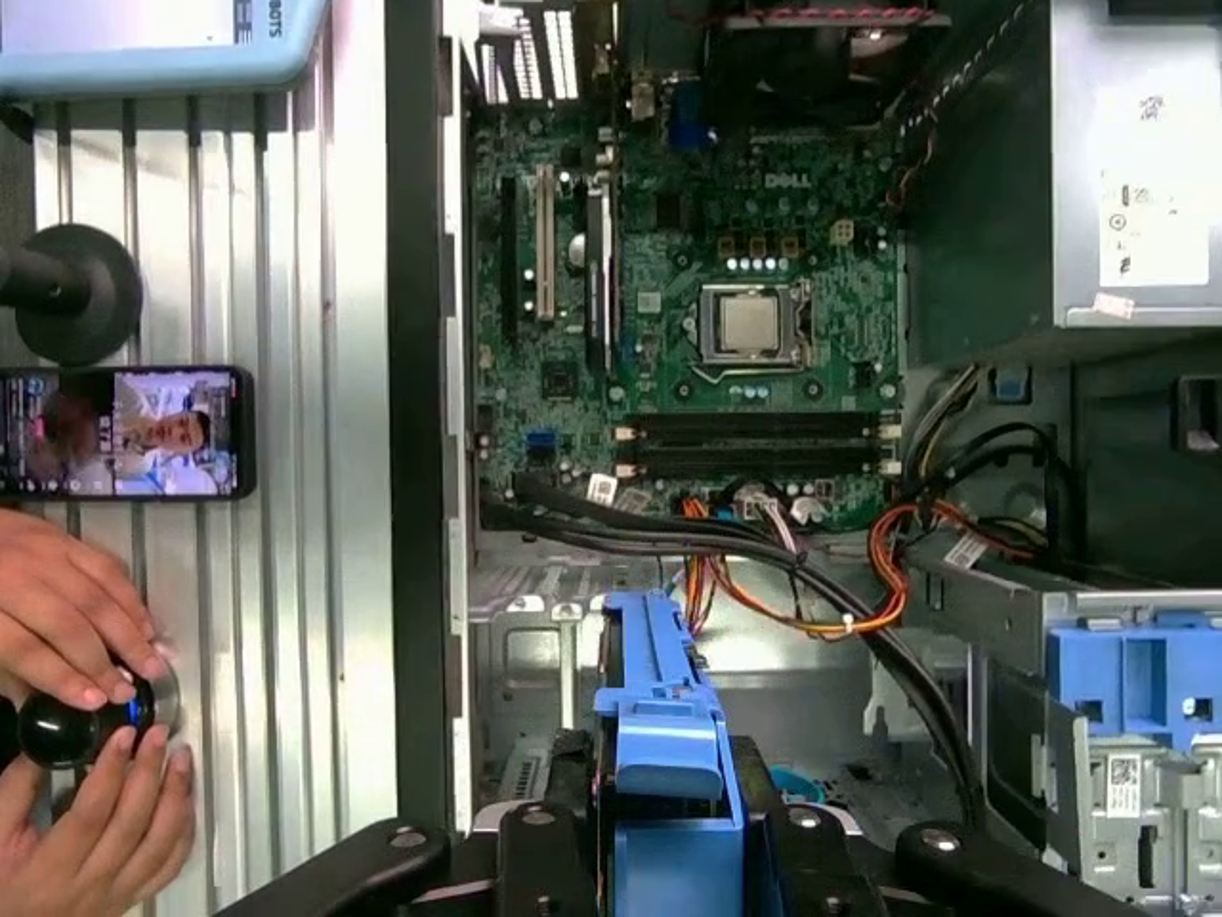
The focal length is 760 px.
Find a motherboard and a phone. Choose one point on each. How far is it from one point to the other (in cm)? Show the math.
Motherboard: pixel (690, 291), depth ≈ 43.3 cm
Phone: pixel (117, 430), depth ≈ 43.9 cm
Difference in the image plane ≈ 34.4 cm
Depth difference = 43.9 - 43.3 = 0.6 cm
Total distance = sqrt(difference in the image plane^2 + depth difference^2) = sqrt(34.4^2 + 0.6^2) = 34.4 cm
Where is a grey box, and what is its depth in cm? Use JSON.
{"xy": [1066, 237], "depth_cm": 29.3}
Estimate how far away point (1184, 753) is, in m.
0.29
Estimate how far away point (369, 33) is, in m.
0.45
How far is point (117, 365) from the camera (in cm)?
43.9
